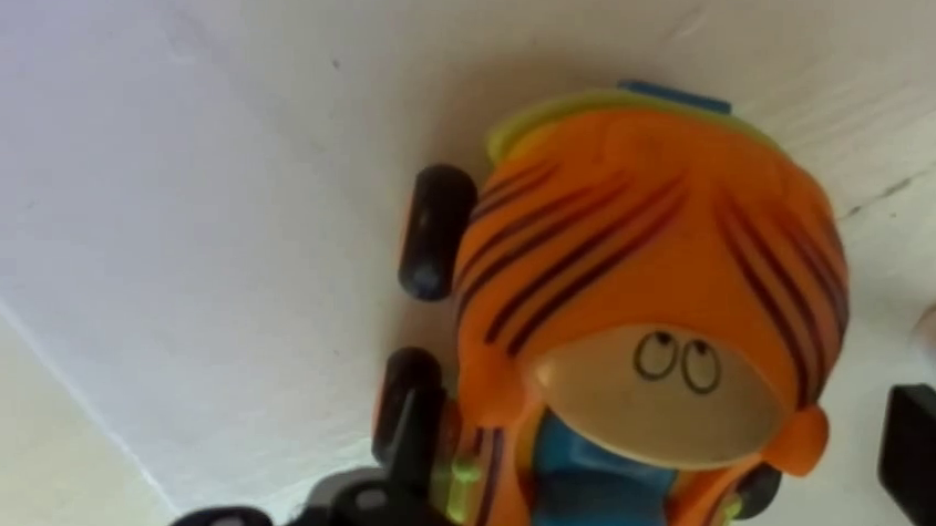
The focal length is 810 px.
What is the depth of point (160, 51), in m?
0.170
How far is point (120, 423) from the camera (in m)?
0.199
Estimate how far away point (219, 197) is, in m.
0.182
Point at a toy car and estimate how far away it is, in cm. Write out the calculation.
Position in the image: (638, 265)
Opposite edges: (455, 312), (827, 377)
Apparent size = √((827 - 455)² + (377 - 312)²) = 378 px
Actual size ≈ 6.9 cm
Depth = focal length × actual size / apparent size = 810 × 6.9 / 378 = 14.8 cm
